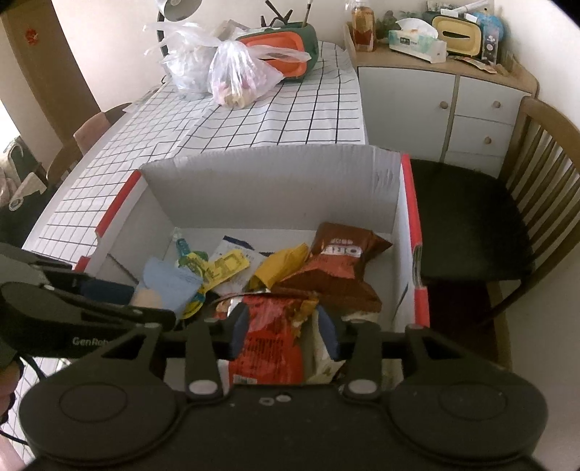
Of point 144,190 and point 154,121, the lower depth value goes to point 144,190.
Of point 178,247 and point 208,82, the more distant from the viewpoint is point 208,82.
From the viewpoint of this photo, point 133,65 is 86.4 cm away.
The camera is separated from point 400,44 by 56.5 cm.
From the viewpoint of this photo, point 120,100 is 101.6 cm away.
The estimated distance from point 144,190 to point 120,100 is 120.6 cm.
